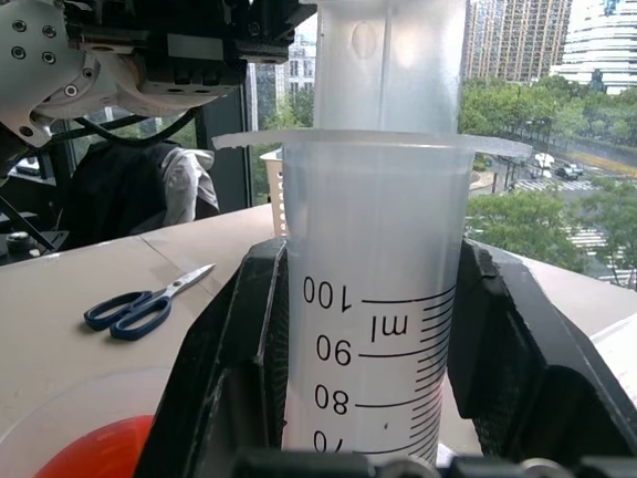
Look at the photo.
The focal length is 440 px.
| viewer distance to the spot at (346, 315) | 7.5 cm. |
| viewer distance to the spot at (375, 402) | 8.0 cm. |
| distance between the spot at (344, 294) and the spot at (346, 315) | 0.4 cm. |
